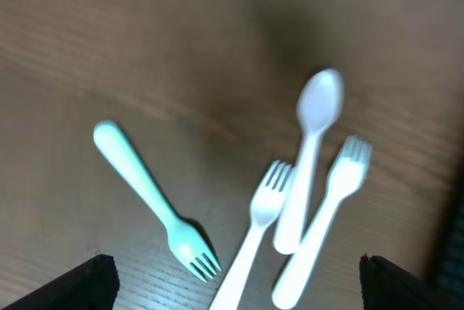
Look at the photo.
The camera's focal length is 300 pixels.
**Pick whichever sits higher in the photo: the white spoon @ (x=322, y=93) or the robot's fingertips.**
In the photo, the white spoon @ (x=322, y=93) appears higher than the robot's fingertips.

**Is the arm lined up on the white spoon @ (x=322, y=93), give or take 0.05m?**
No

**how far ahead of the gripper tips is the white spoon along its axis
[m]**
0.185m in the pointing direction.

